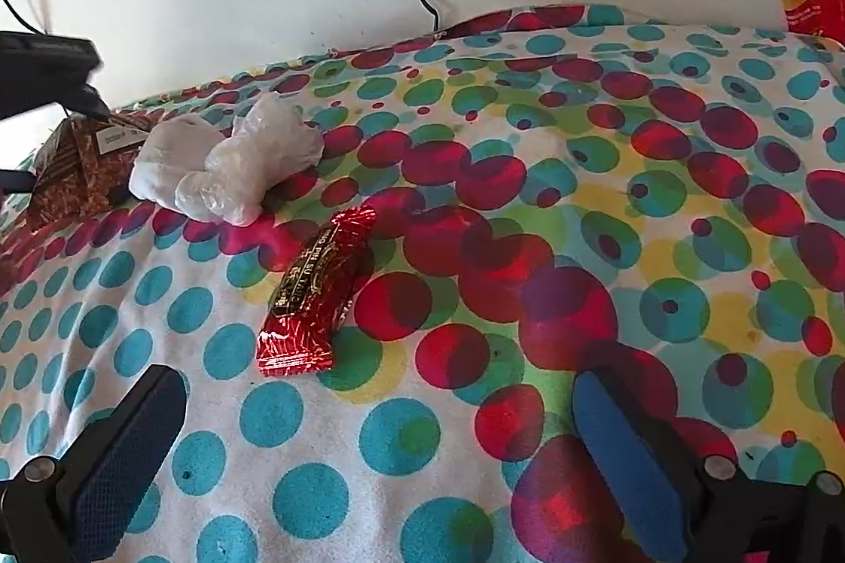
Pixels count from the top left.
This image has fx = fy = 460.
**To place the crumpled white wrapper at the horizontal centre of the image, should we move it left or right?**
right

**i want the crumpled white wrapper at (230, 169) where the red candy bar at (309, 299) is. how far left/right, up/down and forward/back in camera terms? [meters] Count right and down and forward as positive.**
(0.040, 0.049, -0.040)

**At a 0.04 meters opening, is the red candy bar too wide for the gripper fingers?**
No

